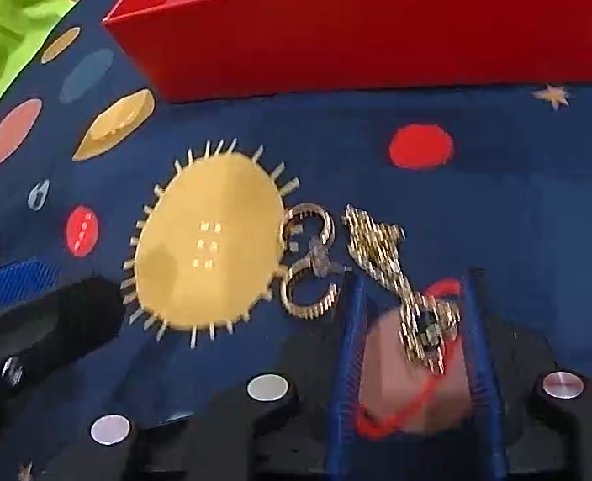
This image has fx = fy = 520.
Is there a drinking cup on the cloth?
No, there is no drinking cup in view.
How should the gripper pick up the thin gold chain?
Close gently around the bunched part of the chain and lift slowly so it doesn't snag or slip.
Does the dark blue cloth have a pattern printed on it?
Yes, it has colourful printed shapes.
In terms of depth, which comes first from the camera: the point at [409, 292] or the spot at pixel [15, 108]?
The point at [409, 292]
